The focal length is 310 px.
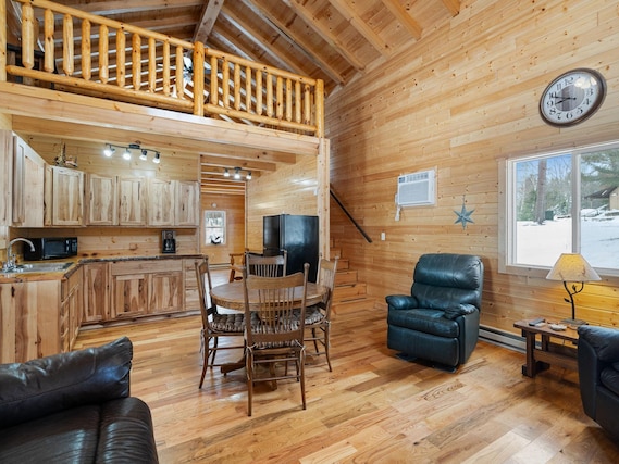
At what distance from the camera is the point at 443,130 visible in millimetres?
4093

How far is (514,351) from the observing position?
10.8ft

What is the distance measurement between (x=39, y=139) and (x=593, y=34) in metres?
6.69

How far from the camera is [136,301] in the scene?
4485mm

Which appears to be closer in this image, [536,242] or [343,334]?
[536,242]

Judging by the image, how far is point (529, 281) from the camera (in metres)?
3.25

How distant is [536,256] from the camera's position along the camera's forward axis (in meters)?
3.26

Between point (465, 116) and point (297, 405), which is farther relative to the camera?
point (465, 116)

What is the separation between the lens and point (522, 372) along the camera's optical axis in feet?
9.06

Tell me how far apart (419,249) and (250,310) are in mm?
2885

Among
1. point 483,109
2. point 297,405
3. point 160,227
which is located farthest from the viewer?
point 160,227

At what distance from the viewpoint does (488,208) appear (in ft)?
11.7

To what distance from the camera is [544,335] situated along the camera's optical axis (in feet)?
8.60

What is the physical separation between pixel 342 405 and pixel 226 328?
110 cm

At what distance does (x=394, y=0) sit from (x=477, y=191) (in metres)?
2.78

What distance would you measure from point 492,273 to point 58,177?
5581 mm

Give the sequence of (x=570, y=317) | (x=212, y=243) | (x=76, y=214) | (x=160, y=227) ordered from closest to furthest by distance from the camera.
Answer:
(x=570, y=317) → (x=76, y=214) → (x=160, y=227) → (x=212, y=243)

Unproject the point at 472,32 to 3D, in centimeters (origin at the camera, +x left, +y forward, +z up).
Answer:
(-199, 371, 243)

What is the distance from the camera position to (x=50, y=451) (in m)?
1.15

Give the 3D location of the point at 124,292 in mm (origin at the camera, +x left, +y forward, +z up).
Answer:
(2548, 4419, -844)

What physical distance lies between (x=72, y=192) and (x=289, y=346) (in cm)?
397

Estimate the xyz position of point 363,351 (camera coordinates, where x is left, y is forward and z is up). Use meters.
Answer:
(-0.59, 3.34, -1.29)

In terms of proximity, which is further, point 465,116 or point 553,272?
point 465,116
